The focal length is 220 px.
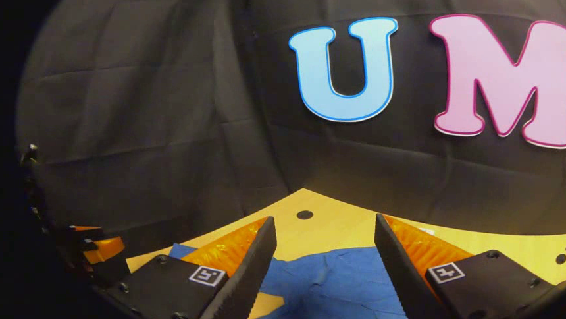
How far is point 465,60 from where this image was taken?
0.266 m

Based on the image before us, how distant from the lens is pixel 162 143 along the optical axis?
90.4 cm

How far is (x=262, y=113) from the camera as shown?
2.711ft

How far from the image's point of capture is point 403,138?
0.465m

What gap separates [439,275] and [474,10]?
53.6 centimetres

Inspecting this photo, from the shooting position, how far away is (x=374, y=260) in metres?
0.417

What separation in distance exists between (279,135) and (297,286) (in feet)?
1.964

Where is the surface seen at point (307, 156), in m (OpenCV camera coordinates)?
(0.087, -0.011, 0.749)

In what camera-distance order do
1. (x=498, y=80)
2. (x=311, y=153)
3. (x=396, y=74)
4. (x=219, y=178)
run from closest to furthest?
(x=498, y=80), (x=396, y=74), (x=311, y=153), (x=219, y=178)

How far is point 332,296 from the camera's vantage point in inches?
12.50

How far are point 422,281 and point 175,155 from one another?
1045mm

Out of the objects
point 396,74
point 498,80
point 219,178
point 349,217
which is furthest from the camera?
point 219,178

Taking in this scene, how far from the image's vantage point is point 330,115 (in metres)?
0.591

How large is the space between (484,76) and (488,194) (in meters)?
0.327

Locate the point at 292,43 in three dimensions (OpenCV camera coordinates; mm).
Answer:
(16, -416, 581)

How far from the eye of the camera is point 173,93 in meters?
0.831

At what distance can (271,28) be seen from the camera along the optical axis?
0.623 meters

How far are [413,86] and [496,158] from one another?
28.4 centimetres

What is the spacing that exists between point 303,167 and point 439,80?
57.6 cm

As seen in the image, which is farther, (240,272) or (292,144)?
(292,144)

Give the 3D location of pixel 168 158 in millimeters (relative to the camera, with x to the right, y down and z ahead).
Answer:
(-562, 11, 928)

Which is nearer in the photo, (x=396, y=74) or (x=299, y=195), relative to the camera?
(x=396, y=74)
